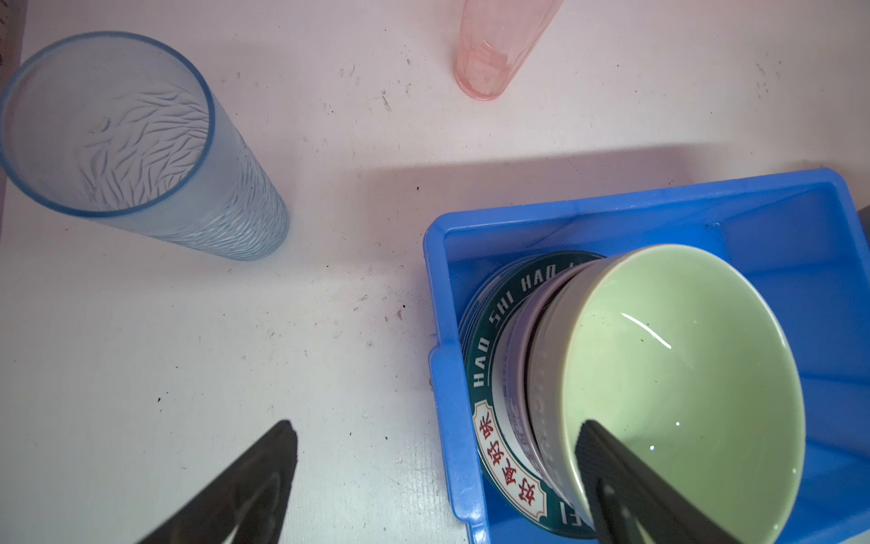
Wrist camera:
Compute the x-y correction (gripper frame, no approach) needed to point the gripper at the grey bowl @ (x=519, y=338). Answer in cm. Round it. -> Aligning the claw with the grey bowl @ (x=519, y=338) in the gripper's frame takes 5 cm right and 3 cm down.
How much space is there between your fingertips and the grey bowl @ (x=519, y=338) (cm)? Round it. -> About 11 cm straight-line.
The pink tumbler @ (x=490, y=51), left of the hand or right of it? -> Easy: right.
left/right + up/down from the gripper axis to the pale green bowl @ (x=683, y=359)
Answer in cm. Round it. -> The gripper should go 17 cm right and 6 cm down.
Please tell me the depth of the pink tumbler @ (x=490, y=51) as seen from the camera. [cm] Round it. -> Somewhere near 26 cm.
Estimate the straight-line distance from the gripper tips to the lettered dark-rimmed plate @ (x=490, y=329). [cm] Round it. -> roughly 15 cm
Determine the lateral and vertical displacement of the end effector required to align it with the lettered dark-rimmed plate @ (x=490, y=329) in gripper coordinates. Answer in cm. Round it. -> Go 4 cm right and 6 cm down.
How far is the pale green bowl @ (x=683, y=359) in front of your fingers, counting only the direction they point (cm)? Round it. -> Around 9 cm forward.
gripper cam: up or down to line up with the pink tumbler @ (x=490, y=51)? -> Shift up.
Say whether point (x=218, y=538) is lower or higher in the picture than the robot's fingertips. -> In the picture, point (x=218, y=538) appears lower than the robot's fingertips.
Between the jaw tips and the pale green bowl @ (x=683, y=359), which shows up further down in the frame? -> The jaw tips are further down in the frame.
